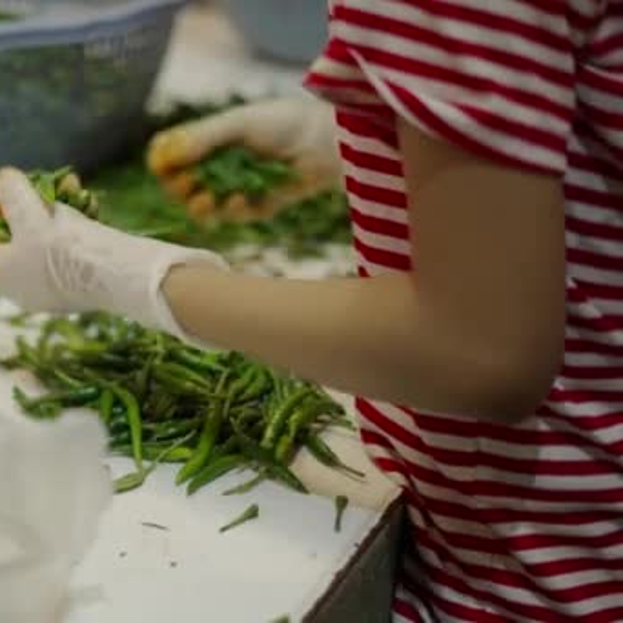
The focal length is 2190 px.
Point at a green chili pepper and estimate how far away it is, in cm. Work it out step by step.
Pixel: (132, 421)
Opposite edges: (121, 387), (141, 469)
Size in pixels = sqrt((141 - 121)^2 + (469 - 387)^2) = 84 px
True size ≈ 6.7 cm
Distance from the camera = focal length * true size / size in pixels = 2190 * 6.7 / 84 = 174.7 cm
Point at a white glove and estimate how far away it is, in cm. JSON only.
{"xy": [81, 261], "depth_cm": 163.6}
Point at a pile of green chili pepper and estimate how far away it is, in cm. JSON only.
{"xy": [172, 401], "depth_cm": 174.4}
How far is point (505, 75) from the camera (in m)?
1.329
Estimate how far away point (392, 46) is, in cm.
136.1
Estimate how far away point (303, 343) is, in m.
1.466
